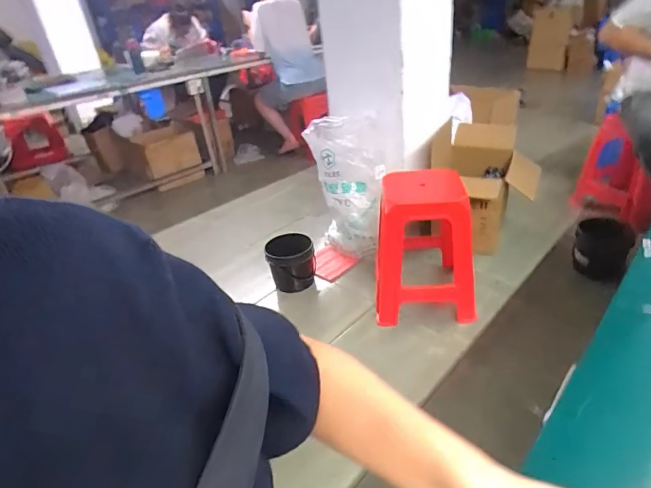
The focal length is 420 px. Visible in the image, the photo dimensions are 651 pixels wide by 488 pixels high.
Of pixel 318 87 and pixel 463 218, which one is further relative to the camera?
pixel 318 87

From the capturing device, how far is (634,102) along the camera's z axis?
5.565ft

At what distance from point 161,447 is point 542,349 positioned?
1.408 metres

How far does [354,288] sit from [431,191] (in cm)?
50.8

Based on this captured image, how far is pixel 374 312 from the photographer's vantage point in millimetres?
1545

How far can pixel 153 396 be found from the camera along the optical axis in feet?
0.663

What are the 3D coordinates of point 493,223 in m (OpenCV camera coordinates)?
(0.737, -0.091, 1.794)

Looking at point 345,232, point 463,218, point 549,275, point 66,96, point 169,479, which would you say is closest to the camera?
point 169,479

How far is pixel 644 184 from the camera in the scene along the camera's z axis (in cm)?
160.4

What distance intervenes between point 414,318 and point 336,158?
2.246 ft

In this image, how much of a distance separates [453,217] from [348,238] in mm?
622

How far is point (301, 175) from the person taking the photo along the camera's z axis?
2576 millimetres

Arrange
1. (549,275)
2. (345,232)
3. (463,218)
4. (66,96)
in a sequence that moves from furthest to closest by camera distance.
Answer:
(66,96) → (345,232) → (549,275) → (463,218)

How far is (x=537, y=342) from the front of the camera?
136.3 centimetres

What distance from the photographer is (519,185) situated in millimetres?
1717

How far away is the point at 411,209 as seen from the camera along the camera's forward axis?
1.296 m

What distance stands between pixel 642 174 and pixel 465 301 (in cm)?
93.5

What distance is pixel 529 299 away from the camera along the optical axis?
58.84 inches

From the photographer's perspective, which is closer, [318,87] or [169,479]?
[169,479]

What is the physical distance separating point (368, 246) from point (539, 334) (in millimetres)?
748

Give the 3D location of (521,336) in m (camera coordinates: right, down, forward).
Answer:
(0.666, 0.312, 1.384)

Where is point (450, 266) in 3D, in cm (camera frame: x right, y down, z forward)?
(51.6, 9.3, 169.5)

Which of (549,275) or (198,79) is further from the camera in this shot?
(198,79)
